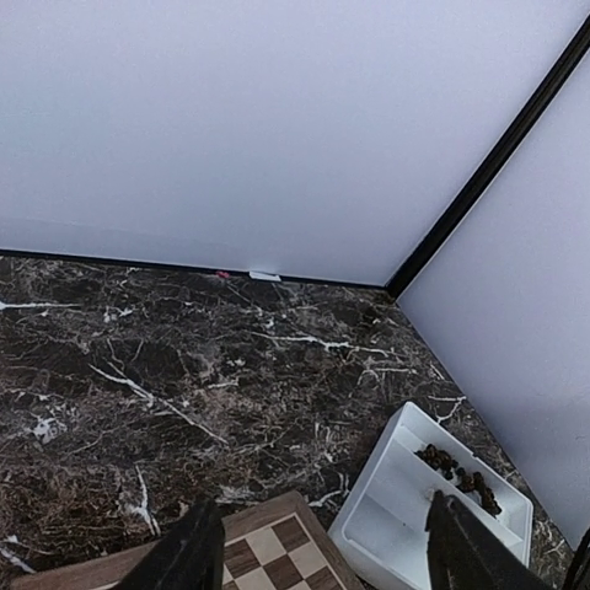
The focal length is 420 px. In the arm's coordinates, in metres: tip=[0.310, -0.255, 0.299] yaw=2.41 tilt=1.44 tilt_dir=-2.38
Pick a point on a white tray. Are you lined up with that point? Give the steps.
White tray: at (377, 531)
Going straight down, the gripper lands: below the picture
Gap right in the picture ≈ 0.241 m
Gap up in the picture ≈ 0.168 m
Picture right, in the arm's axes = (cos(yaw), sin(yaw)) = (cos(2.41), sin(2.41)) = (-0.744, 0.668)
Picture up, in the arm's axes = (-sin(yaw), cos(yaw)) = (-0.668, -0.744)
Move = gap right × picture right + gap up × picture up = 0.241 × (-0.744, 0.668) + 0.168 × (-0.668, -0.744) = (-0.292, 0.036) m
Goal = tip + move = (0.310, -0.255) + (-0.292, 0.036) = (0.018, -0.219) m
Distance to move = √((-0.292)² + 0.036²) = 0.294 m
Lined up (within 0.02 m)? 0.294 ≥ 0.02, so no
